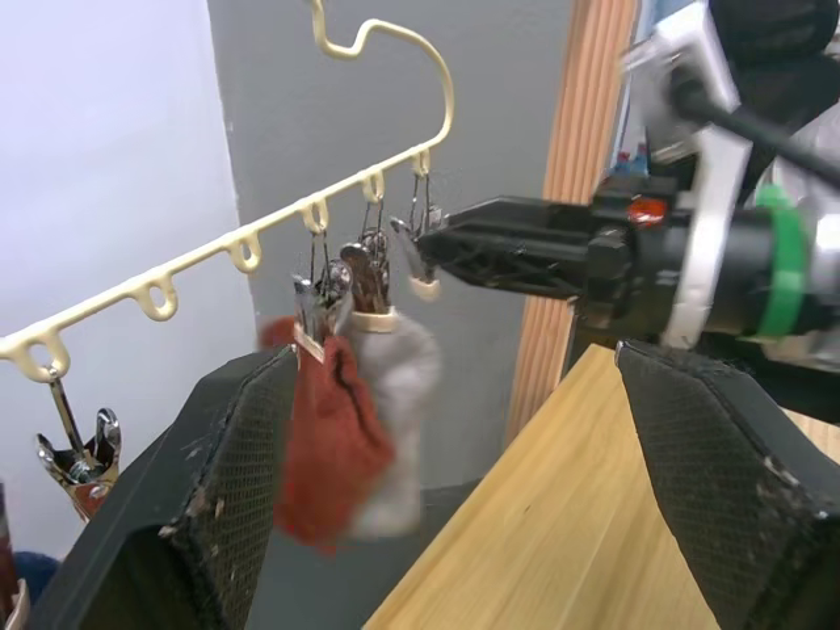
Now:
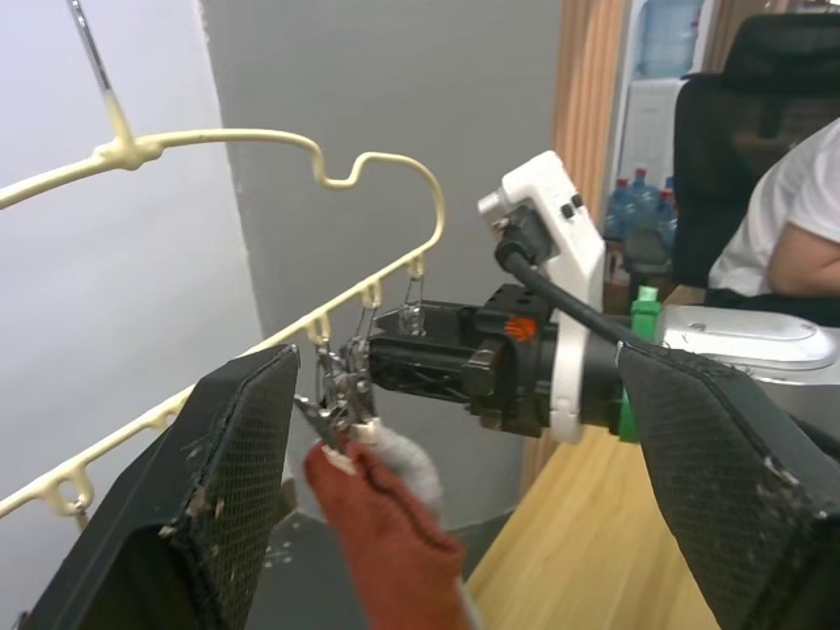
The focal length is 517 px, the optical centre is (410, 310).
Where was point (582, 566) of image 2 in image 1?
[562, 516]
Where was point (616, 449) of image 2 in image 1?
[603, 405]
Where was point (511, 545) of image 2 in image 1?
[491, 493]
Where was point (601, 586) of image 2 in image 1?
[581, 536]
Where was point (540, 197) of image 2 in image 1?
moved
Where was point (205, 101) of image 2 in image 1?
[196, 30]
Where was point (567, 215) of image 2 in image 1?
moved
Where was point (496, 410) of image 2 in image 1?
moved
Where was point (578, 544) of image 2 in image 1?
[559, 495]
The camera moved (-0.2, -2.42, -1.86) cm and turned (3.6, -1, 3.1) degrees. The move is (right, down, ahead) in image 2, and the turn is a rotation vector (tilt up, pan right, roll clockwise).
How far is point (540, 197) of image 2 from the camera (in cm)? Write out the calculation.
In image 1: it moved, so can't triangulate
Estimated depth ≈ 19.1 cm
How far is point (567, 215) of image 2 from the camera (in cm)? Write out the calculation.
In image 1: it moved, so can't triangulate
Estimated depth ≈ 19.8 cm
